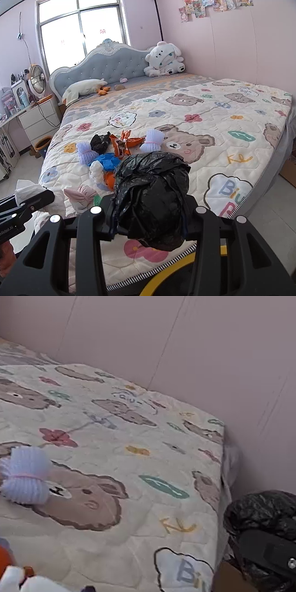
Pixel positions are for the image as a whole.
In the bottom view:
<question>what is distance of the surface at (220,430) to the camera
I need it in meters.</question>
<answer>1.581 m</answer>
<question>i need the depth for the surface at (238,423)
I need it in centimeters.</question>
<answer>171.4 cm</answer>
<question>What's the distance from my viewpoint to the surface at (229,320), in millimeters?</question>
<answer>1648 mm</answer>
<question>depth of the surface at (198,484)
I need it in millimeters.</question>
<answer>780 mm</answer>
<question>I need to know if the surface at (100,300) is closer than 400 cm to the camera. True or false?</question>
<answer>true</answer>
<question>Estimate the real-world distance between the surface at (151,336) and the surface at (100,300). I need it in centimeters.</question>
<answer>37.2 cm</answer>
